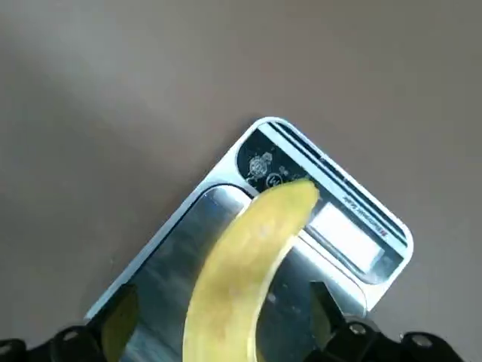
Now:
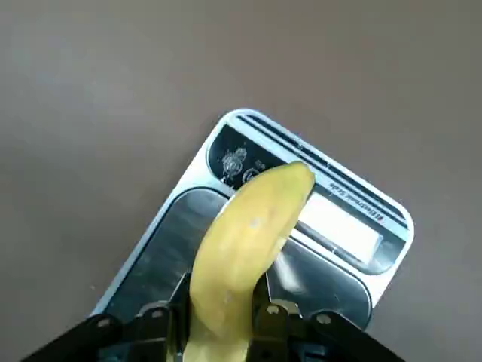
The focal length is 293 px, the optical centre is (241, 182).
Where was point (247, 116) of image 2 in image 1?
[277, 124]
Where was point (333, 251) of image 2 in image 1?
[337, 257]
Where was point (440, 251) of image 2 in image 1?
[432, 271]
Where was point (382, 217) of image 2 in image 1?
[386, 233]
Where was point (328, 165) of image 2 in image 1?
[345, 180]
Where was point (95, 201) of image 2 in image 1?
[125, 183]
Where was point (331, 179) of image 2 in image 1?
[346, 193]
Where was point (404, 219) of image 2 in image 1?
[405, 237]
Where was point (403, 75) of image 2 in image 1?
[423, 105]
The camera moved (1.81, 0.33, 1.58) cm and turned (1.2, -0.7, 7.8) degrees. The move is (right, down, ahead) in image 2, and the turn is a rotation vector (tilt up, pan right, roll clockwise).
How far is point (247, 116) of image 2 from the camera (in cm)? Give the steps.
Same point in image 1: (277, 124)
Lens distortion: small
Corrected for the turn = (277, 124) rotated by (-1.2, 0.7, -7.8) degrees = (273, 126)
Shift in x = 273 - 247 = 26 px
Pixels from centre = 273 - 241 = 32 px
Depth = (focal length · move right - pixels from centre · move ahead) / shift = (293 · 1.81 - 32 · 1.58) / 26 = (530.33 - 50.56) / 26 = 479.77 / 26 = 18.5 cm
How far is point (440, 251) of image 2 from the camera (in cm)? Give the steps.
Same point in image 1: (432, 271)
Lens distortion: small
Corrected for the turn = (432, 271) rotated by (-1.2, 0.7, -7.8) degrees = (449, 251)
Shift in x = 449 - 440 = 9 px, too small to triangulate
Depth by eye ≈ 20.6 cm
